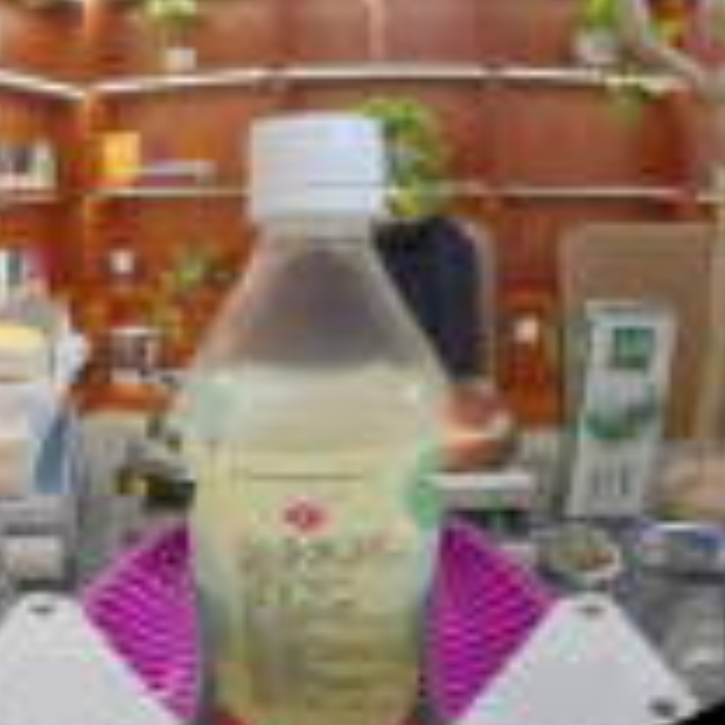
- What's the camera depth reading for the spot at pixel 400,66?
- Looks like 2.0m.
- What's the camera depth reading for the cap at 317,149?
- Looks like 0.1m.
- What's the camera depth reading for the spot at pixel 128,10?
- Looks like 2.1m.
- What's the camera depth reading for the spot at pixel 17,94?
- Looks like 1.9m.
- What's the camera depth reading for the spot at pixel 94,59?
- Looks like 2.1m.
